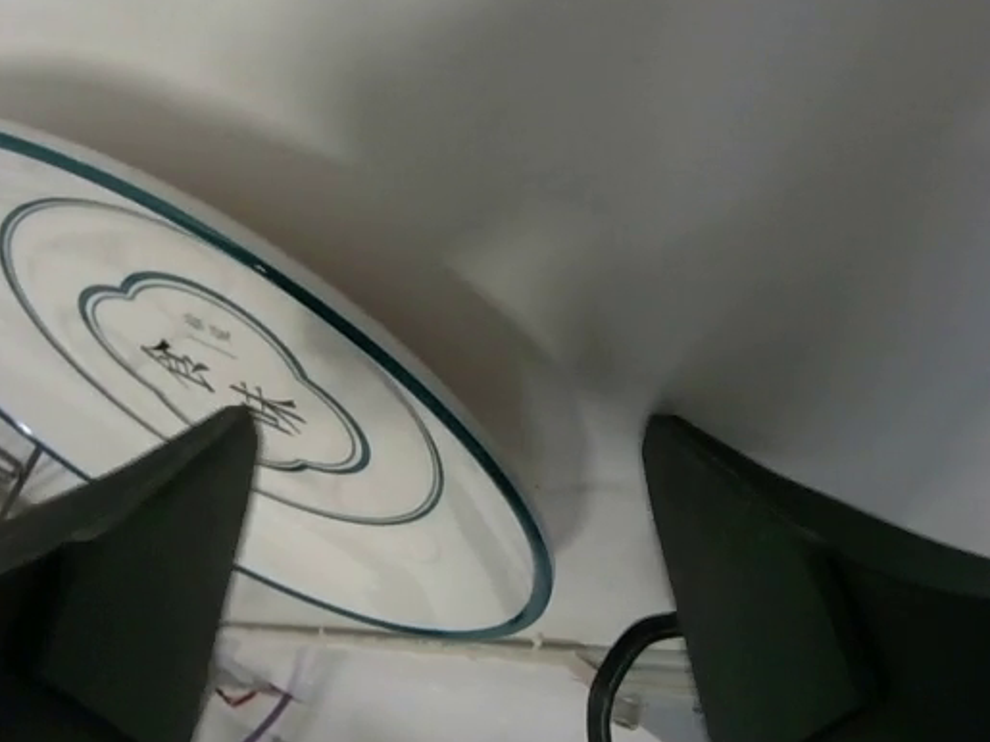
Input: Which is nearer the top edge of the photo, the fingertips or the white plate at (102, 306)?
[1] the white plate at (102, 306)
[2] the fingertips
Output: [1]
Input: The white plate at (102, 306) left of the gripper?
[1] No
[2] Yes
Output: [2]
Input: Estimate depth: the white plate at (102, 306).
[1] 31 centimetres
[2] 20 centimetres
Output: [2]
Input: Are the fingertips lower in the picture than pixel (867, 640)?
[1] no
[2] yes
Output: [1]
